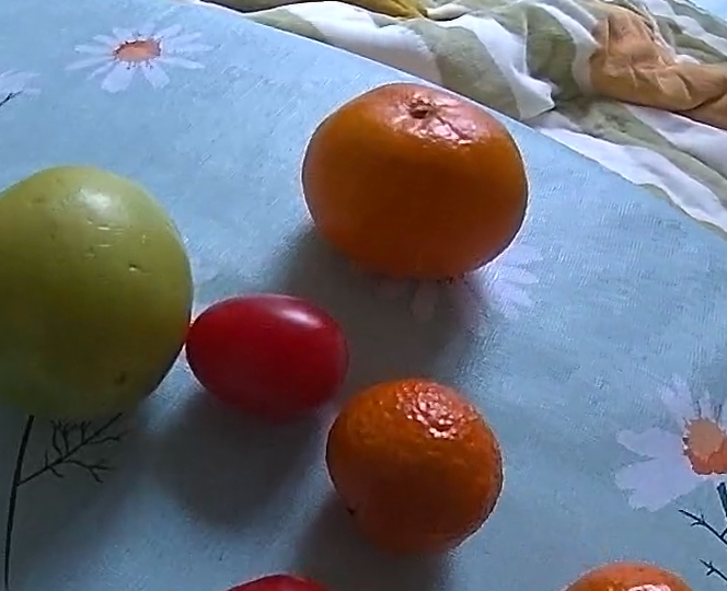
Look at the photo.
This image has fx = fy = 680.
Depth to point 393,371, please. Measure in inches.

6.6

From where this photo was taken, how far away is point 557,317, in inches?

7.5

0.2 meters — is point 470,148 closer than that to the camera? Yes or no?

yes

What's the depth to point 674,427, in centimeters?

17.6

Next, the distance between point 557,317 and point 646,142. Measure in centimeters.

53.8

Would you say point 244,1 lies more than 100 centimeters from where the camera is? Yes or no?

no

